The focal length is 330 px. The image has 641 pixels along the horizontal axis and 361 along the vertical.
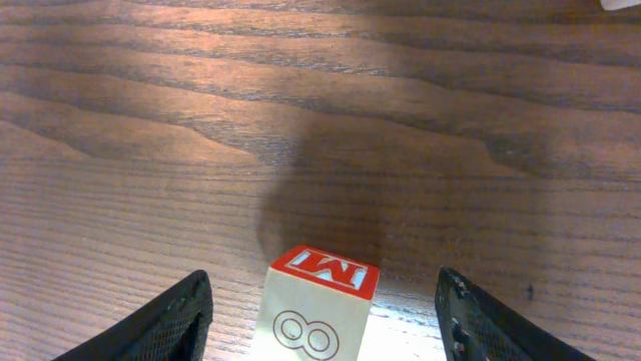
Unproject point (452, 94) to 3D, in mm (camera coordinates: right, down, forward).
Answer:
(44, -27, 105)

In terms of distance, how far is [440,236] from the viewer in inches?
4.19

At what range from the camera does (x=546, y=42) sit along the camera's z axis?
0.10 meters

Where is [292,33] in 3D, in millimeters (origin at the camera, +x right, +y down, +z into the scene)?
(-9, -53, 118)

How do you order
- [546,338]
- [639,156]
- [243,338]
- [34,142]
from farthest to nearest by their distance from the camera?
[34,142]
[243,338]
[639,156]
[546,338]

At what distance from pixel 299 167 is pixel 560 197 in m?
0.08

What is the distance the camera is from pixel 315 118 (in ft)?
0.38

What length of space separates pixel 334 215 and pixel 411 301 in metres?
0.04

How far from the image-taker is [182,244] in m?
0.13

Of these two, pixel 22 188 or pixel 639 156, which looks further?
pixel 22 188

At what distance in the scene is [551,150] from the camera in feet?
0.32

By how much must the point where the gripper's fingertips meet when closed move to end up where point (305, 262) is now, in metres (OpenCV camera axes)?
(-0.003, -0.009, 0.005)

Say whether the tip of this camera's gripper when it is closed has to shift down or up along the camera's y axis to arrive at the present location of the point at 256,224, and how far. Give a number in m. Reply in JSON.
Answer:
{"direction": "up", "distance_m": 0.018}

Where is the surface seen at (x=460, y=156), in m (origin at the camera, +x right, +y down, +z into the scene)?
(0.046, -0.007, 0.105)

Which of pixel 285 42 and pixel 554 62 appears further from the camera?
pixel 285 42

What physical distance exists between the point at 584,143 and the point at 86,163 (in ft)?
0.62

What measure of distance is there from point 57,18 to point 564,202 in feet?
0.70

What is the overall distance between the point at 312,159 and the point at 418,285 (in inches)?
2.19

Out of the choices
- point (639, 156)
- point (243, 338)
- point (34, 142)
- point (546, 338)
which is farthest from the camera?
point (34, 142)

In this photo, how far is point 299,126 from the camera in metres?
0.12

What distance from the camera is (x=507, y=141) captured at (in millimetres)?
101

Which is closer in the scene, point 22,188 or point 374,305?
point 374,305

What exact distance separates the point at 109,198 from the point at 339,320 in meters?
0.12

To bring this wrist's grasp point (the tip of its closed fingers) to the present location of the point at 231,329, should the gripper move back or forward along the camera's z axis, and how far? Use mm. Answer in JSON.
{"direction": "forward", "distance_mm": 31}

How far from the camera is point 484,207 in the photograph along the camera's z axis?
4.05 inches

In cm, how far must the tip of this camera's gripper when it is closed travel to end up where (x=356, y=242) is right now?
2.6

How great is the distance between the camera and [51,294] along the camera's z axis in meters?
0.15
